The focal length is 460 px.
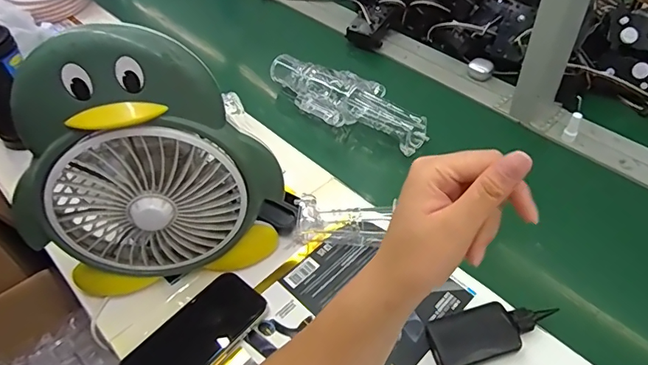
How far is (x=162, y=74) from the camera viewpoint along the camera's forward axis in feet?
1.363

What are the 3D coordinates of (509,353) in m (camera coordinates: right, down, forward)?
(0.194, 0.178, 0.467)

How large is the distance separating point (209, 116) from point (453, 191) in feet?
0.918

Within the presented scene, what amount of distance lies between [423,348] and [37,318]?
614mm

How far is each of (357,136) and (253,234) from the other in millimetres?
290

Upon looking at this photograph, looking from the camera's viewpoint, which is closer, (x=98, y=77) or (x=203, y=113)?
(x=98, y=77)

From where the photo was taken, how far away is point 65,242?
0.496 metres

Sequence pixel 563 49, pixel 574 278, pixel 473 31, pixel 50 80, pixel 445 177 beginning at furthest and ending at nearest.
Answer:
pixel 473 31
pixel 574 278
pixel 563 49
pixel 50 80
pixel 445 177

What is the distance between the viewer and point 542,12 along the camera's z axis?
23.52 inches

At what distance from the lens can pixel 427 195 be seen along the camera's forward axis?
0.860 feet

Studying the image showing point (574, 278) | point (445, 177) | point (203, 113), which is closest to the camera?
point (445, 177)

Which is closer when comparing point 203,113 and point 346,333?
point 346,333

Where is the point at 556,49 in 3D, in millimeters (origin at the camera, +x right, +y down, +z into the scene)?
(346, -198, 643)

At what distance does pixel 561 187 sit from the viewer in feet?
2.499

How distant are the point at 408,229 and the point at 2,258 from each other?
677mm

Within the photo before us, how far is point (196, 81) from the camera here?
0.433 meters

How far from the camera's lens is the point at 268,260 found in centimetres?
57.7

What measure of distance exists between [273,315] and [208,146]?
0.205 meters

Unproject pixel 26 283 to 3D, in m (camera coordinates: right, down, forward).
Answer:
(-0.444, 0.151, 0.741)

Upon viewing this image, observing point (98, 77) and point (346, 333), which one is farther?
point (98, 77)

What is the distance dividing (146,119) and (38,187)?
5.12 inches

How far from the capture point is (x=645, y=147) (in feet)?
2.228

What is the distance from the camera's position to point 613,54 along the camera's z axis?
743 mm
